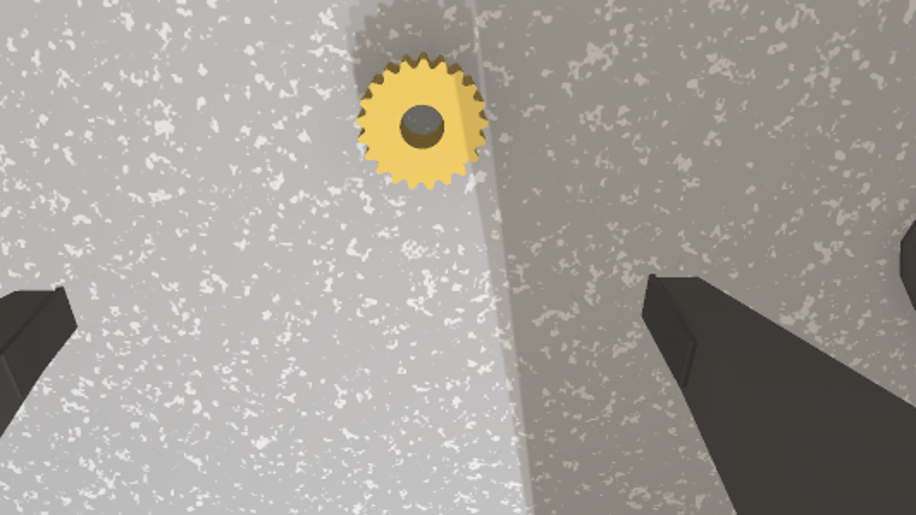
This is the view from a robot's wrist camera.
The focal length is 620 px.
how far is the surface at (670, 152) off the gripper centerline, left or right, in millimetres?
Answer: Right by 63 millimetres.
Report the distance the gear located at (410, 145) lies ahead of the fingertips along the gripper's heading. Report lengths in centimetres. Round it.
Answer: Approximately 4 centimetres.
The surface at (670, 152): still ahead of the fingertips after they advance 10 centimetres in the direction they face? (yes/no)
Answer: No.
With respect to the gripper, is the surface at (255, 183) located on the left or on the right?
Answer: Left.
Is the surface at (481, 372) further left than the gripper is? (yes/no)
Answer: No.
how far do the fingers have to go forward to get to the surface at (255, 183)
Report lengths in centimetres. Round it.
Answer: Approximately 5 centimetres.
